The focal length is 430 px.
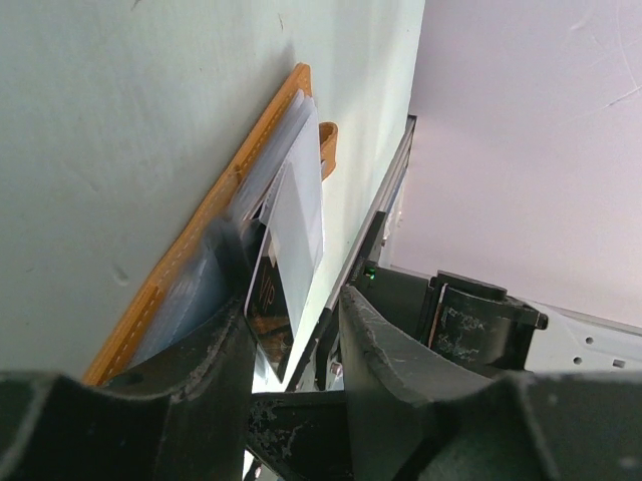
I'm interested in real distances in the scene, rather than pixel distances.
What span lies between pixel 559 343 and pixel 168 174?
33.7 cm

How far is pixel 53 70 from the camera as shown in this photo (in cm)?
6.7

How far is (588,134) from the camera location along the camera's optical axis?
1.827 feet

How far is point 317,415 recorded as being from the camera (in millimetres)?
137

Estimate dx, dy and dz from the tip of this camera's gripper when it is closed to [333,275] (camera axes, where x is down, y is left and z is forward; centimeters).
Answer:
(0.8, -1.7, 17.7)

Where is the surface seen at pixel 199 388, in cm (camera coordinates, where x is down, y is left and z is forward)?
(2.3, 1.9, 6.5)

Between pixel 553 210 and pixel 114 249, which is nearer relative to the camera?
pixel 114 249

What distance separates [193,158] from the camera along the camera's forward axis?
11.1cm

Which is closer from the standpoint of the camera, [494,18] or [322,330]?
[322,330]

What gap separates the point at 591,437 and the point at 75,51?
8.5 centimetres

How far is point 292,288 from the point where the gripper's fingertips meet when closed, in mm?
19

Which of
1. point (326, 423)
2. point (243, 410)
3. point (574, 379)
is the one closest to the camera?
point (574, 379)

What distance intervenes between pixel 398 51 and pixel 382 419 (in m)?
0.363

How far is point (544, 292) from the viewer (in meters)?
0.728

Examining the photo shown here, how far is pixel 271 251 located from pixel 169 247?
35mm

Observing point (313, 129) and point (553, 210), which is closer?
point (313, 129)

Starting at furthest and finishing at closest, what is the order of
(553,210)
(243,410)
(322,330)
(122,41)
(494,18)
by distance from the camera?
1. (553,210)
2. (494,18)
3. (322,330)
4. (243,410)
5. (122,41)

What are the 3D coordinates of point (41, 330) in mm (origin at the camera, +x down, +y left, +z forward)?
(16, 51, 76)

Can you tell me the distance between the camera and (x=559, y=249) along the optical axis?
66.8cm

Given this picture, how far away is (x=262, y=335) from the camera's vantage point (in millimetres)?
143

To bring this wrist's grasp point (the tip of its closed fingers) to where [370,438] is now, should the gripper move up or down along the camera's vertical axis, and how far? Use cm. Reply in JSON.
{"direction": "down", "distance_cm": 1.8}

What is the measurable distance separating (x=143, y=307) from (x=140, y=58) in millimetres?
56

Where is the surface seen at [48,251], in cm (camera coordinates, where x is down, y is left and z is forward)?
(0.2, 4.8, 7.4)

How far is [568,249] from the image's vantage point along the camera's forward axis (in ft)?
2.172

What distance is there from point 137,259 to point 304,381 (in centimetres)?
23.2

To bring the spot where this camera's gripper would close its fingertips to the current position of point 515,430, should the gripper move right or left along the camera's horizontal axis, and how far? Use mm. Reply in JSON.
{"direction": "right", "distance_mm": 24}

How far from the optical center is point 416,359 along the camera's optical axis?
0.083 m
